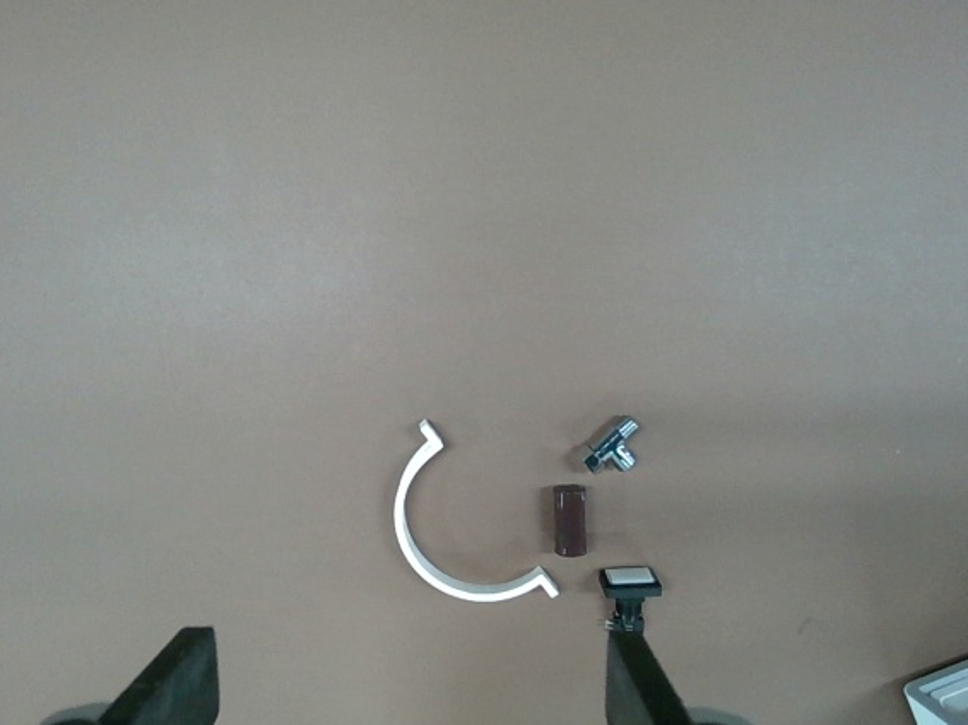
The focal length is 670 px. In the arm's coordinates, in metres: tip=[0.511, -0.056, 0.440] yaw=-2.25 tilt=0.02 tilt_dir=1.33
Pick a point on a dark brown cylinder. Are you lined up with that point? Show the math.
Dark brown cylinder: pixel (572, 542)
Going straight down, the gripper lands at: (450, 439)
Error right in the image ≈ 0.108 m
Error up in the image ≈ -0.092 m
Image right, in the arm's axes = (cos(yaw), sin(yaw)) = (cos(-2.25), sin(-2.25)) = (-0.628, -0.778)
Image up, in the arm's axes = (-sin(yaw), cos(yaw)) = (0.778, -0.628)
Move = error right × image right + error up × image up = 0.108 × (-0.628, -0.778) + (-0.092) × (0.778, -0.628) = (-0.139, -0.026) m
Target = tip + move = (0.511, -0.056) + (-0.139, -0.026) = (0.372, -0.082) m
Length of the move = √((-0.139)² + (-0.026)²) = 0.141 m
Lined up (within 0.02 m)? 0.141 ≥ 0.02, so no
